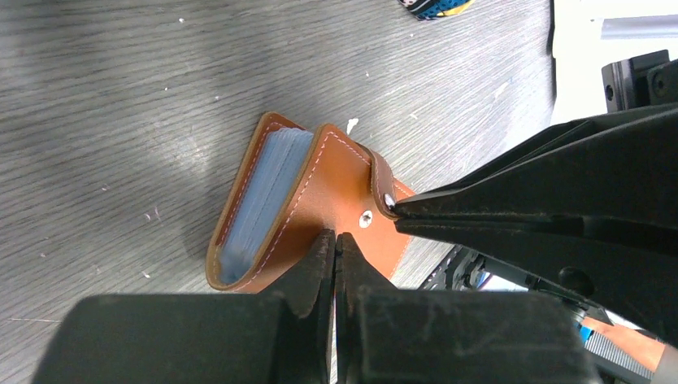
Which is nearest the camera out of the spot at (607,275) and the spot at (540,136)? the spot at (607,275)
What's the depth to the spot at (55,372)? Round it. 1 inch
How much distance separates the camera from the spot at (119,221)? Round it. 4 inches
Compared with the spot at (637,282), is the spot at (515,70) farther from the camera? (yes/no) yes
I'd like the distance from the camera to the spot at (36,304). Round it. 4 inches
How long would a straight line from the spot at (55,372) to the spot at (36,304) be? Round it. 4 inches
